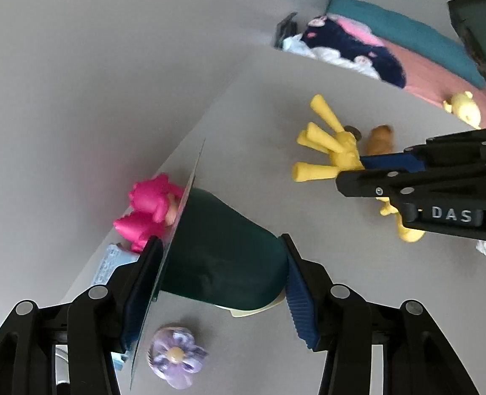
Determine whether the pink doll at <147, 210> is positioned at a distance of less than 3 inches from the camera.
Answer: No.
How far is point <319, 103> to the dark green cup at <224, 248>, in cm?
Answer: 14.4 centimetres.
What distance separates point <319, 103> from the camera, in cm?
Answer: 18.4 centimetres.
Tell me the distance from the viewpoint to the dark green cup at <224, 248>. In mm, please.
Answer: 93 millimetres.
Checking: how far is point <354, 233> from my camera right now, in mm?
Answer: 224 millimetres.
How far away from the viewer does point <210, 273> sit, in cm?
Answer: 8.8 centimetres.
